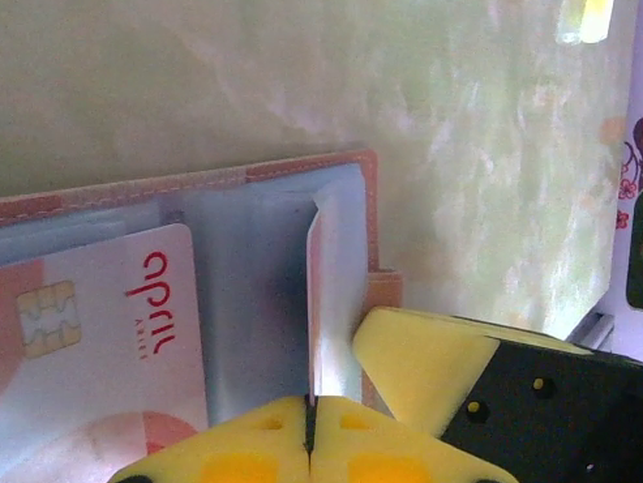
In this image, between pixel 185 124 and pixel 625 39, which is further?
pixel 625 39

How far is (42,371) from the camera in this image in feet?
0.25

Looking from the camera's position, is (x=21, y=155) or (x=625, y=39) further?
(x=625, y=39)

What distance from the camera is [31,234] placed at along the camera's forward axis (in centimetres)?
7.7

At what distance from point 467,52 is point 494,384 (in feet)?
0.46

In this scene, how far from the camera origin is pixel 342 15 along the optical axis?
14.7 centimetres

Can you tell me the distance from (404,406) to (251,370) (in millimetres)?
46

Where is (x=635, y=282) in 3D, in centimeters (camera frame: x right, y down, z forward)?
(10.6, 1.4, 17.5)

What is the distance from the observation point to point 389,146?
174mm

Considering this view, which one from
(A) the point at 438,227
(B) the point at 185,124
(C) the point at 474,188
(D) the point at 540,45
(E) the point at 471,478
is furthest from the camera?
(D) the point at 540,45

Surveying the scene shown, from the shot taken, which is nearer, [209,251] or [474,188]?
[209,251]

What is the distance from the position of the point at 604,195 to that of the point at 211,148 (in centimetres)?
42.3

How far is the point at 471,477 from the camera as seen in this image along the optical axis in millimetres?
64

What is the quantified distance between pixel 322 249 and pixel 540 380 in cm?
6.4

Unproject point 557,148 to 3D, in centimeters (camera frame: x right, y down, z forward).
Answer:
(14.8, -5.9, 32.3)

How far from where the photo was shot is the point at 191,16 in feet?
0.35

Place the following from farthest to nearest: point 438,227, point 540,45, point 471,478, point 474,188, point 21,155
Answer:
1. point 540,45
2. point 474,188
3. point 438,227
4. point 21,155
5. point 471,478

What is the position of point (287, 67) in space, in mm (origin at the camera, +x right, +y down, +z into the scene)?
(-9, -45, 133)

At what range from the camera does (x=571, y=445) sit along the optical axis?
5.10 inches

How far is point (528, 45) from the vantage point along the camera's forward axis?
264mm

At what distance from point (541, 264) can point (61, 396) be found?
306mm

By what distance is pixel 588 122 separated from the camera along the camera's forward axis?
37.3 cm

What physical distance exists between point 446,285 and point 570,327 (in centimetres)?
24.1
